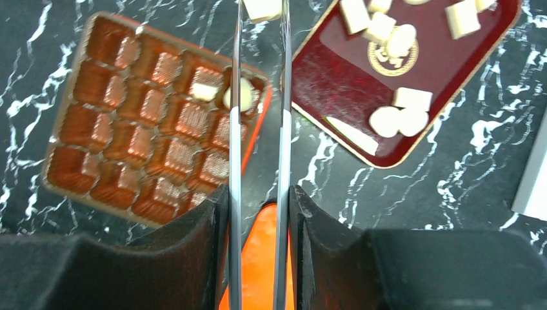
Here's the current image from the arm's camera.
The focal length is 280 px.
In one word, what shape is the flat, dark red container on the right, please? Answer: Rectangular
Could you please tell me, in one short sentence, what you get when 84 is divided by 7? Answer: 84 divided by 7 is 12.
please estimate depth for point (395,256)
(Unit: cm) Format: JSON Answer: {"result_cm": 3}
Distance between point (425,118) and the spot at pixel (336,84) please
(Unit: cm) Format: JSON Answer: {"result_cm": 11}
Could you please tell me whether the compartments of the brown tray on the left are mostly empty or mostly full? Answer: Mostly empty
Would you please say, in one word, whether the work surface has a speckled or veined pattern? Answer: Yes
